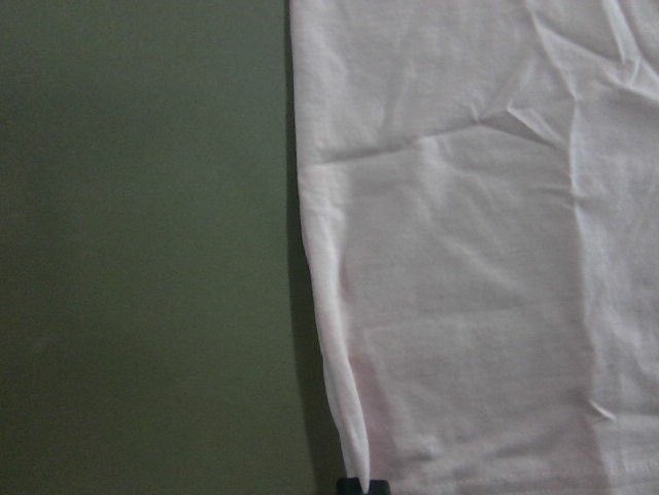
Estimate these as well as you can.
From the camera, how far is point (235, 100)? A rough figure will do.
~168 millimeters.
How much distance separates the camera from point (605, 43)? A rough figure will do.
~185 millimeters.
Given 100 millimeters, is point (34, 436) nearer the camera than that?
No.
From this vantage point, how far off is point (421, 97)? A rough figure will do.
~175 millimeters.
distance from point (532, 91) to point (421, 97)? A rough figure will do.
~43 millimeters.
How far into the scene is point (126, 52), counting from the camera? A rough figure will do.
~165 millimeters.
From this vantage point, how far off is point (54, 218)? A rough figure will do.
~158 millimeters.
